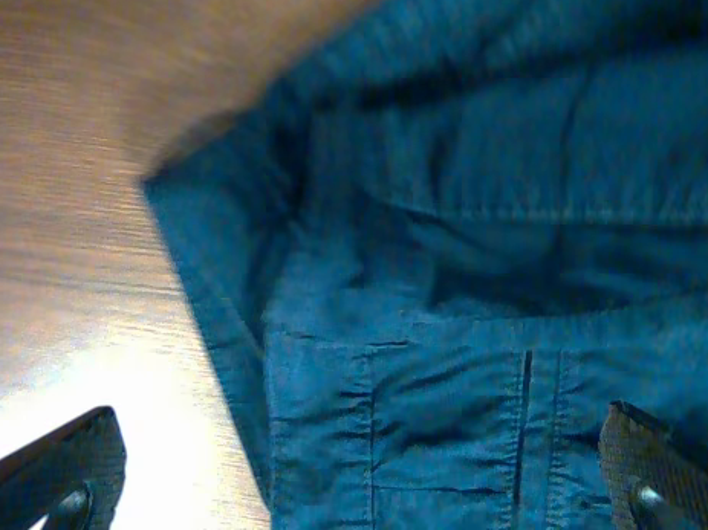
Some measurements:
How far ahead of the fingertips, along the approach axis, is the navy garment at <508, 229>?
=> 113 mm
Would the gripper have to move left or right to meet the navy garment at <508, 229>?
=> right
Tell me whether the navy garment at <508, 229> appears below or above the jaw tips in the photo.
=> above
